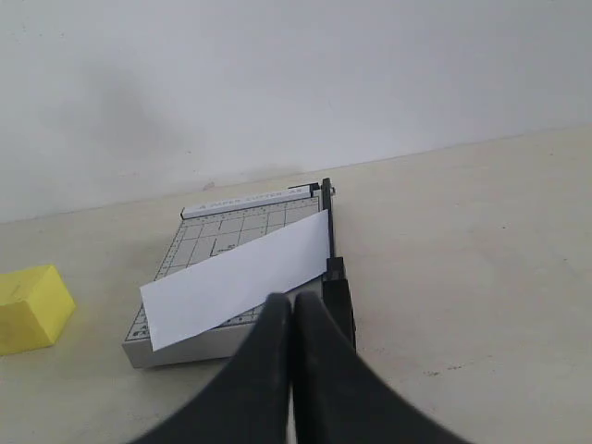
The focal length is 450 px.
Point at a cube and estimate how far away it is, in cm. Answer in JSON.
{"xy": [32, 306], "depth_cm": 44.6}
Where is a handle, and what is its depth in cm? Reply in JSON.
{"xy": [339, 298], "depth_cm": 35.3}
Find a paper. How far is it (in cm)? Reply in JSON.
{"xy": [236, 278], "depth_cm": 42.9}
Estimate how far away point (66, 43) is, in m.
0.62
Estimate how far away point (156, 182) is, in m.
0.73
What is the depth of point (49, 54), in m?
0.63
